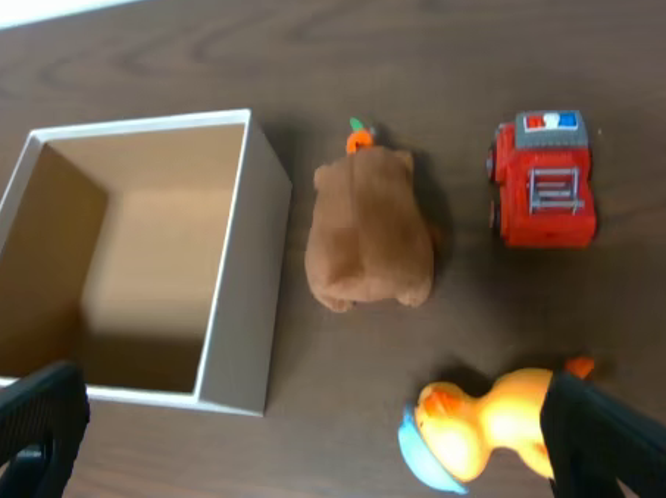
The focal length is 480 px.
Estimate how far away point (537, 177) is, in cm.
28.7
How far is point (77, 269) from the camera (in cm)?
40.5
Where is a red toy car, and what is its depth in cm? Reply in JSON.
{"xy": [538, 154], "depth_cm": 28.9}
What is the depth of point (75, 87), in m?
0.533
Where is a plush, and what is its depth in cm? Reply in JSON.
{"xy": [368, 253], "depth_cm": 28.7}
